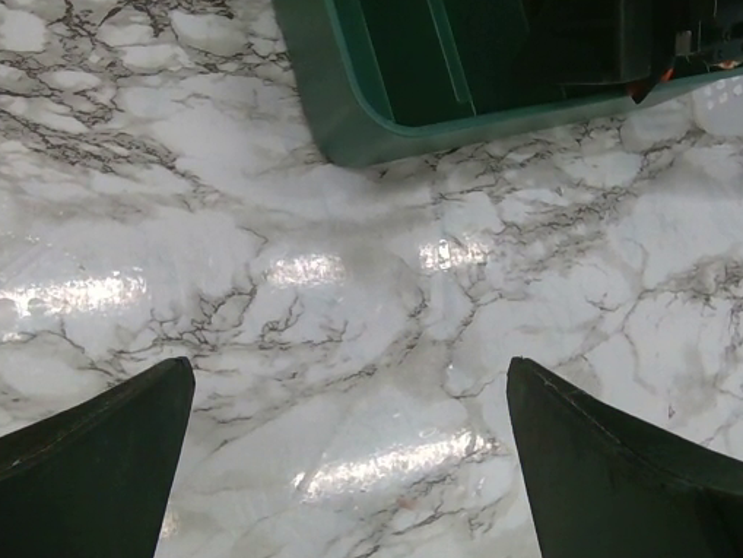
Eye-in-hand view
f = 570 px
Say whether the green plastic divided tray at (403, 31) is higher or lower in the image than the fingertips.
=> higher
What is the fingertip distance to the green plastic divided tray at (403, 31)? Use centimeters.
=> approx. 22.9 centimeters
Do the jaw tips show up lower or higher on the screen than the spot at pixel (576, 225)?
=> lower
